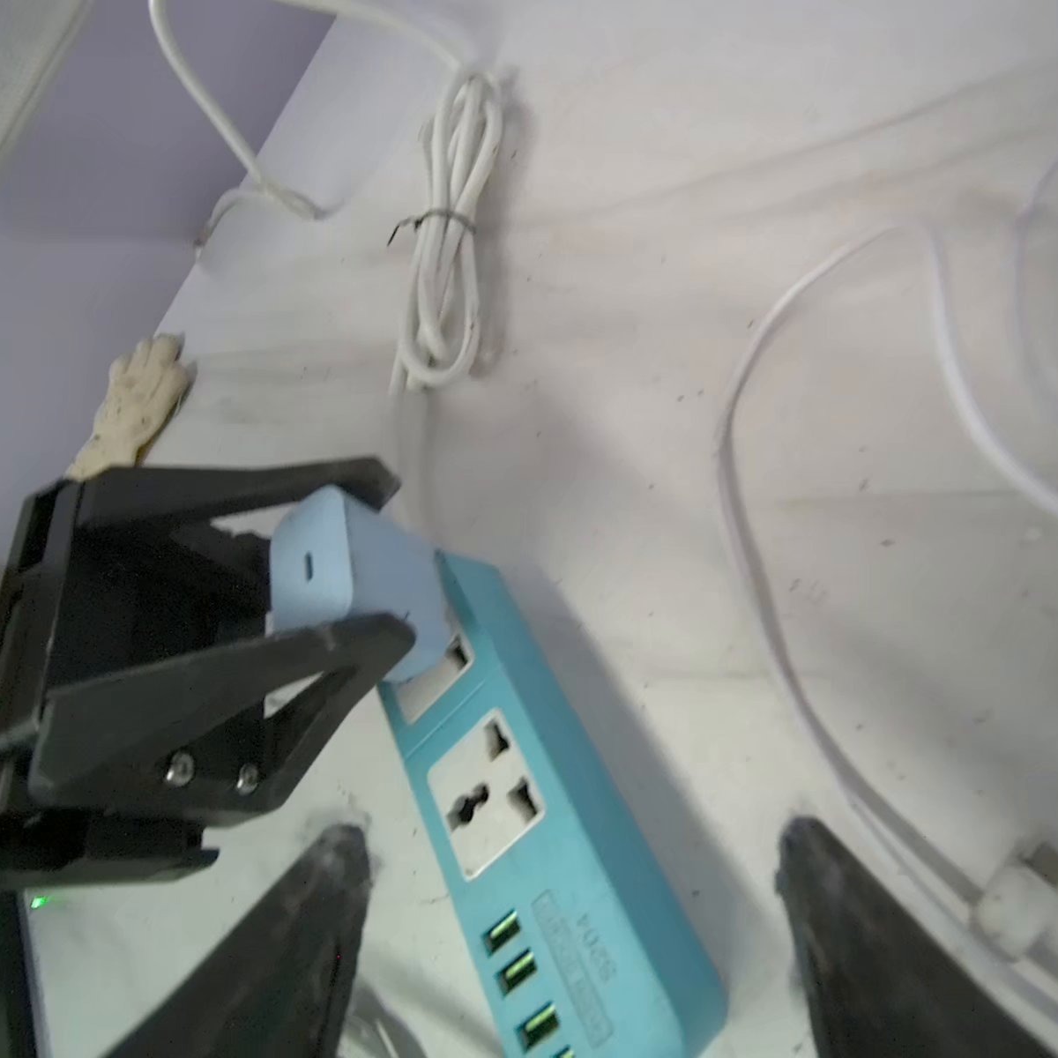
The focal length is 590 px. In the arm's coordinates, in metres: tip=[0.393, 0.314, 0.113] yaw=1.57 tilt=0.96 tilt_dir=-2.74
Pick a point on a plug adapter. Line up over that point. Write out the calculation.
Plug adapter: at (352, 586)
Going straight down, the gripper lands at: (728, 827)
Gap right in the image ≈ -0.073 m
Gap up in the image ≈ 0.055 m
Image right, in the arm's axes = (cos(yaw), sin(yaw)) = (cos(1.57), sin(1.57)) = (0.001, 1.000)
Image up, in the arm's axes = (-sin(yaw), cos(yaw)) = (-1.000, 0.001)
Move = gap right × image right + gap up × image up = -0.073 × (0.001, 1.000) + 0.055 × (-1.000, 0.001) = (-0.055, -0.073) m
Goal = tip + move = (0.393, 0.314) + (-0.055, -0.073) = (0.338, 0.241) m
Distance to move = √((-0.055)² + (-0.073)²) = 0.091 m
Lined up already (within 0.02 m)? 0.091 ≥ 0.02, so no
